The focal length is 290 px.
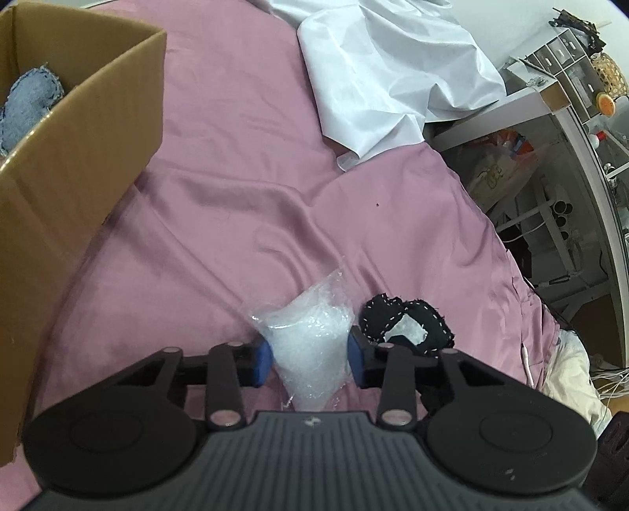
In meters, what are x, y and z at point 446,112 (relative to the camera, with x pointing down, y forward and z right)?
(-0.257, 0.416, 0.232)

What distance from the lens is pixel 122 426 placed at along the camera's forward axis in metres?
0.048

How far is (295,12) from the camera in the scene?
304 mm

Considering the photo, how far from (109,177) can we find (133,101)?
36 millimetres

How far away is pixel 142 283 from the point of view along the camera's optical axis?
135 mm

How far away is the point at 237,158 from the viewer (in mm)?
194

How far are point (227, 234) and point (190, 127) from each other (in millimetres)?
92

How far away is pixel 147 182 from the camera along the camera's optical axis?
15.4 centimetres

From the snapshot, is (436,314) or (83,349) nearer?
(83,349)

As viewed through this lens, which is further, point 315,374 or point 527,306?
point 527,306

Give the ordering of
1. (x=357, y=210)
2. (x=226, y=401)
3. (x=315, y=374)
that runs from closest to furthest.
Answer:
(x=226, y=401)
(x=315, y=374)
(x=357, y=210)

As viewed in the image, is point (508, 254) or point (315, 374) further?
point (508, 254)

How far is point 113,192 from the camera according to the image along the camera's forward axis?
115mm

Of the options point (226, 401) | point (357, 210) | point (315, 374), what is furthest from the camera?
point (357, 210)

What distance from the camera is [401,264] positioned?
238mm

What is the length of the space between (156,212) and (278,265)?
81mm

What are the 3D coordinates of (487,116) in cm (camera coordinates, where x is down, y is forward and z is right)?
(-24.4, 37.9, 29.3)

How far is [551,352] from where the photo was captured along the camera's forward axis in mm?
357

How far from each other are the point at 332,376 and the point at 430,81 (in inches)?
18.80

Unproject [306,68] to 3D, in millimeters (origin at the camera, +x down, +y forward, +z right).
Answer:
(-220, 280, -6)

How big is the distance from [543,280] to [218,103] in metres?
0.973

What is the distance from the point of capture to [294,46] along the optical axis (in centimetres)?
28.6

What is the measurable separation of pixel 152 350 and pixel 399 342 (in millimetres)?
143
